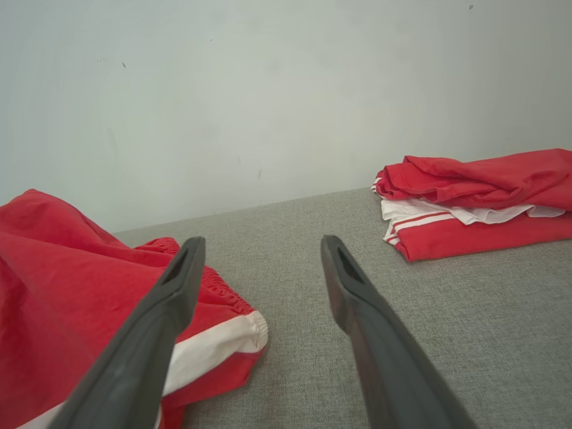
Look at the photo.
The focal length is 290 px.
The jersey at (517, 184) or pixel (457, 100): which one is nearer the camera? The jersey at (517, 184) is closest.
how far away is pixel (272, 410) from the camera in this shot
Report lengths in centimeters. About 17.1 cm from the camera.
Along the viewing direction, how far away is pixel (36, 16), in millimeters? About 451 mm.
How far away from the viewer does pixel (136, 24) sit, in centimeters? 45.3 cm or so.
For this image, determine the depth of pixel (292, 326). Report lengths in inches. Somewhere near 8.6 in.
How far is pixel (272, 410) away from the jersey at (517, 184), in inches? Around 10.0 in.
